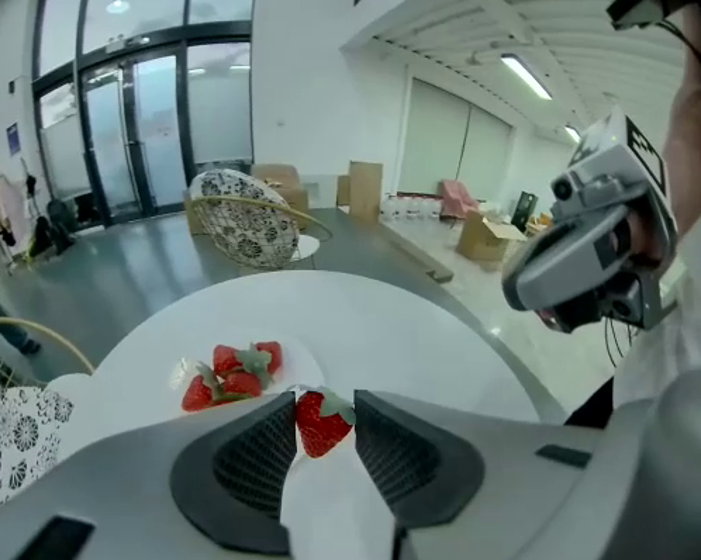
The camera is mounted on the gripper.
From the camera's point of view, is the red strawberry @ 320,422 more than 19 centimeters away? Write 1 for yes and 0 for no. 0
How far does the plate lie from the point of view of this shot? Use centimetres. Leave out the unit. 20
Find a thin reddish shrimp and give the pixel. Can't see any thin reddish shrimp
